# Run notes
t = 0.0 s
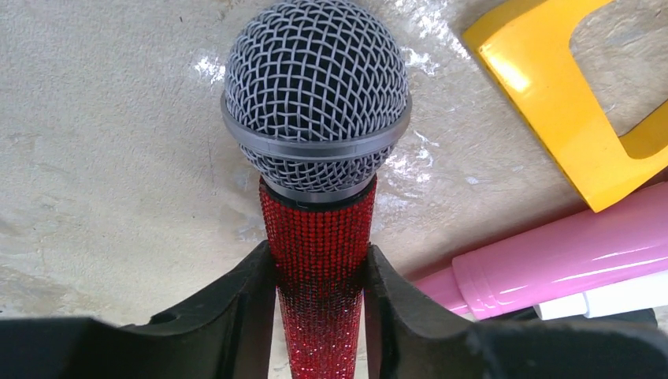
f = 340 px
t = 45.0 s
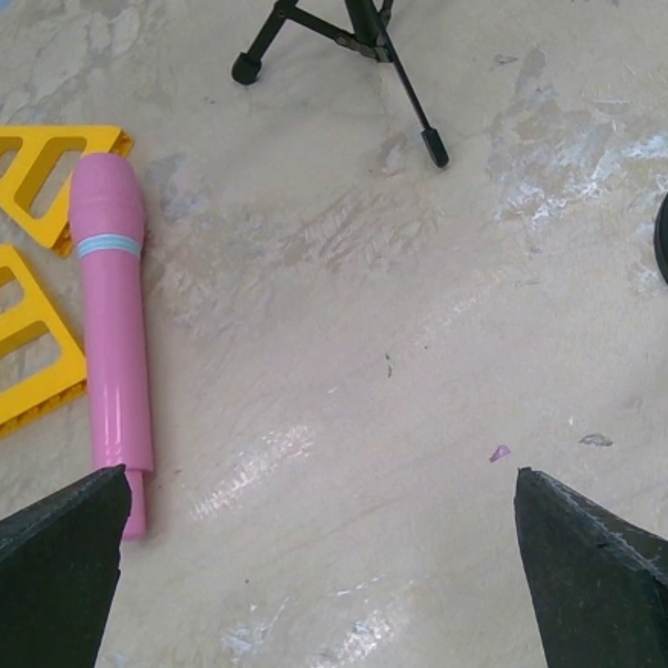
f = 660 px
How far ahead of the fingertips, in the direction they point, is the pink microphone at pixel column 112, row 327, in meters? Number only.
0.188
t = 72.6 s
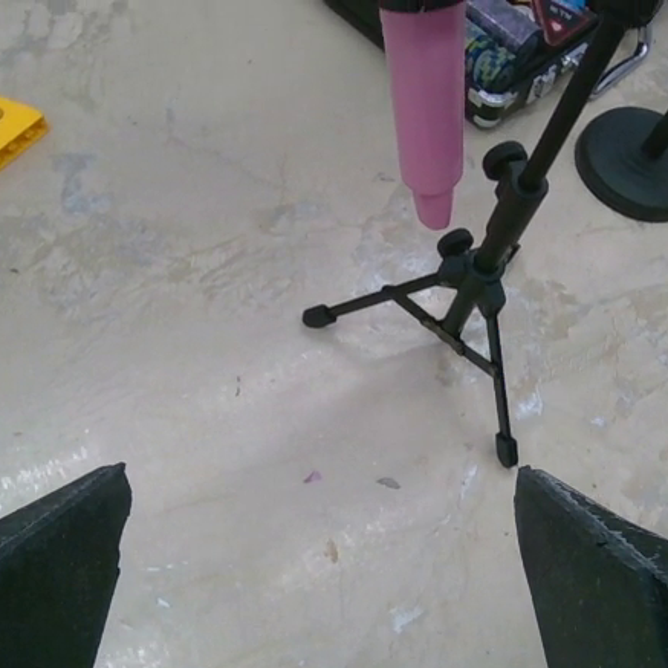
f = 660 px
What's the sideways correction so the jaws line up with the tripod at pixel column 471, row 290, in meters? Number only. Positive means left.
-0.073
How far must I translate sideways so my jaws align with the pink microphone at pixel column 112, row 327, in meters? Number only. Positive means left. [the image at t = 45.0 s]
0.131
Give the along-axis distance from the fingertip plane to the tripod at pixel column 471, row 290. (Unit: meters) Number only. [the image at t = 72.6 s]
0.200
